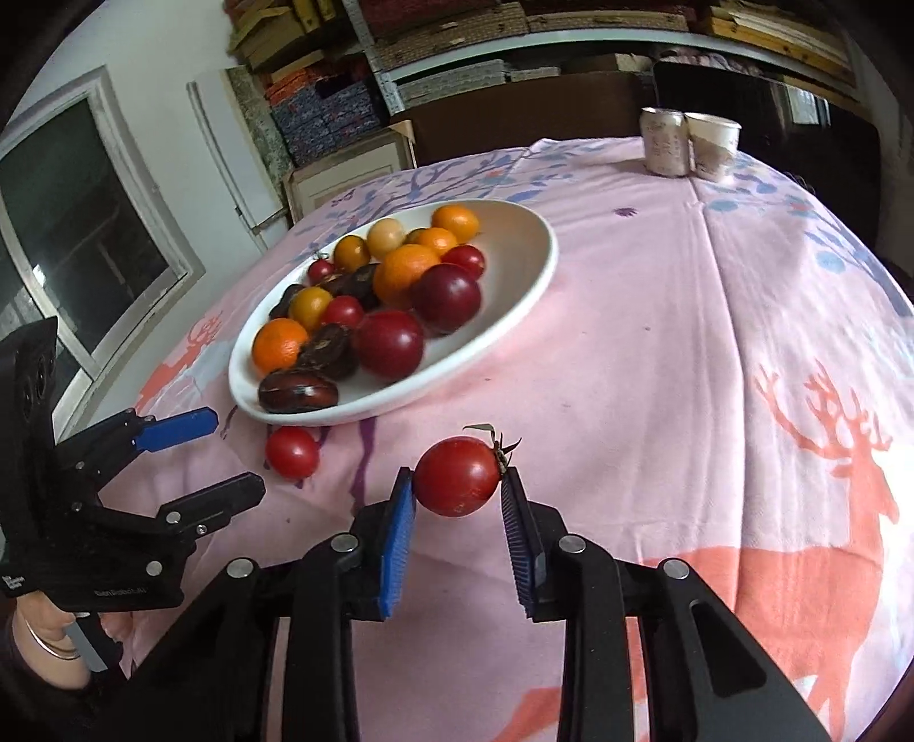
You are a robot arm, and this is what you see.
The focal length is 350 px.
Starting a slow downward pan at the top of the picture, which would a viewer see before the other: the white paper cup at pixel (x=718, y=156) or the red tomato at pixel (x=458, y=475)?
the white paper cup
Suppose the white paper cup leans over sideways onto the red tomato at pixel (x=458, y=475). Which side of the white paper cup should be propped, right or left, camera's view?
left
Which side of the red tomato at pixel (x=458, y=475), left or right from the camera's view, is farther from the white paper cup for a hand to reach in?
left
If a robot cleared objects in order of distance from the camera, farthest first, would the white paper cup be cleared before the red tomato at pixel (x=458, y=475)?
yes
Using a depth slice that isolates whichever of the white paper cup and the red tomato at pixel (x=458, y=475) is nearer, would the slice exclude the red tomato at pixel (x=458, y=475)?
no
